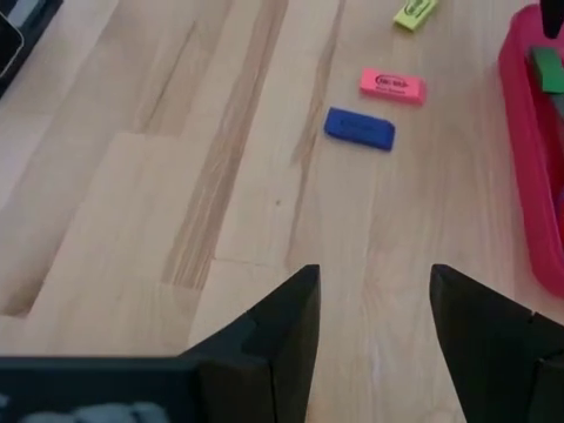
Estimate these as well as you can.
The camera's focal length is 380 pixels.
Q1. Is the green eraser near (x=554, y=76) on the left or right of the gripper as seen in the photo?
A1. right

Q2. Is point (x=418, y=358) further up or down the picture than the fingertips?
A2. Down.

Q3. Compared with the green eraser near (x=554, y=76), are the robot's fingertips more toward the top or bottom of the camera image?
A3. Bottom.

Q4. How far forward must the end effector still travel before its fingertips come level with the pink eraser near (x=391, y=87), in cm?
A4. 20.6

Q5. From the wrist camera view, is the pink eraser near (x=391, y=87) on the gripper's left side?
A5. No.

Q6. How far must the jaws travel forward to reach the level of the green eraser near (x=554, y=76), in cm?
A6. 20.5

